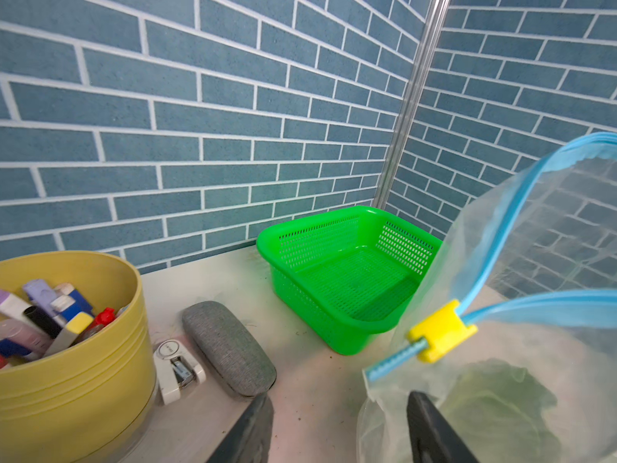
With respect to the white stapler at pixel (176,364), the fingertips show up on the right side of the frame.
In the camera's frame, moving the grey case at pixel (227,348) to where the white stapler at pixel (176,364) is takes 5.3 centimeters to the left, 1.2 centimeters down and 1.5 centimeters back.
